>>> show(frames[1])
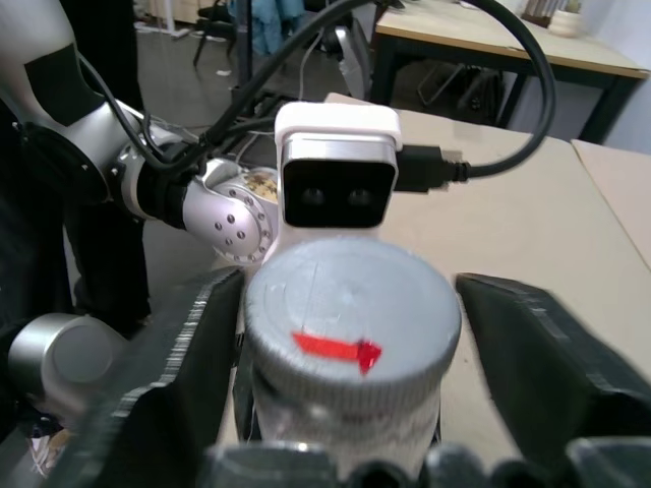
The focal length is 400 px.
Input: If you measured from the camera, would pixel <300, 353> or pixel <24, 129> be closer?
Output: pixel <300, 353>
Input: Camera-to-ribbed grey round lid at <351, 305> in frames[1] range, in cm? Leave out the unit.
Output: 7.8
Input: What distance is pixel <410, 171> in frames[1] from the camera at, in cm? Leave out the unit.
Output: 15.6
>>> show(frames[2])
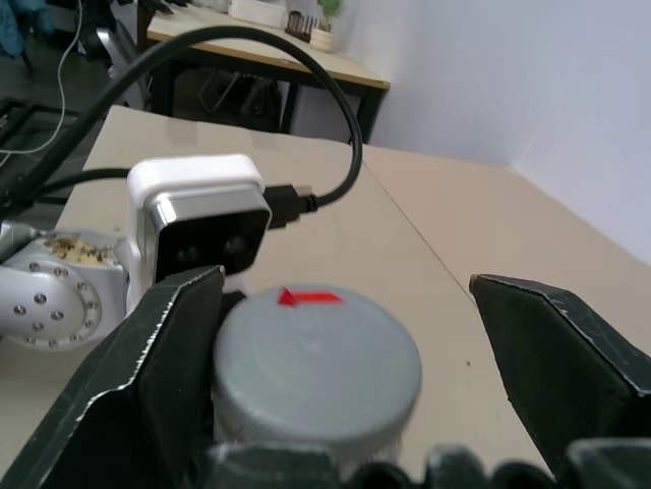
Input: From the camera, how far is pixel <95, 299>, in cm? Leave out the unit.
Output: 19.9
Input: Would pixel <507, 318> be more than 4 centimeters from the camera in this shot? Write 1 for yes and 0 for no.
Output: 1
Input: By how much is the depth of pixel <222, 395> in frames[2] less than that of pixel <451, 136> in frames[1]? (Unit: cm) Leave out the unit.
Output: 55.3
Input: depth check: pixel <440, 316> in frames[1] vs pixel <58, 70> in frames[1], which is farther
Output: pixel <58, 70> in frames[1]
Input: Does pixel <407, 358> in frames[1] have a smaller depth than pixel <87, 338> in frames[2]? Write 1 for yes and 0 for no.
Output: 1
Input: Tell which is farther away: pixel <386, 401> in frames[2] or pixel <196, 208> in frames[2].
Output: pixel <196, 208> in frames[2]
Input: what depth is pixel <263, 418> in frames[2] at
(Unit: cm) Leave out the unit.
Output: 7.0
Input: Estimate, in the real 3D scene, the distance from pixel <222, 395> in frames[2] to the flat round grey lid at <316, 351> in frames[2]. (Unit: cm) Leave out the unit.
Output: 2.1
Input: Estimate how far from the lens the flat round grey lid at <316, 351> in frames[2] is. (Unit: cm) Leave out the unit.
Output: 8.4
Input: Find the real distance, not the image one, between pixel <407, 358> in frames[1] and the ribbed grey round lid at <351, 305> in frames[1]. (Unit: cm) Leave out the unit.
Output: 1.5
